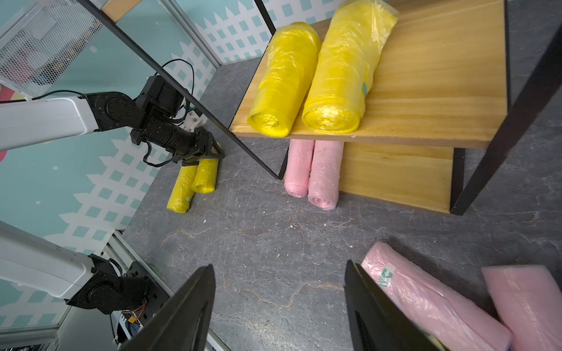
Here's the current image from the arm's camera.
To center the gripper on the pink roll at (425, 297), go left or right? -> Right
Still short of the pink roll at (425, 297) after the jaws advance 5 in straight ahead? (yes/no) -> No
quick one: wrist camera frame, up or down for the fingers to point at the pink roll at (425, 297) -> Down
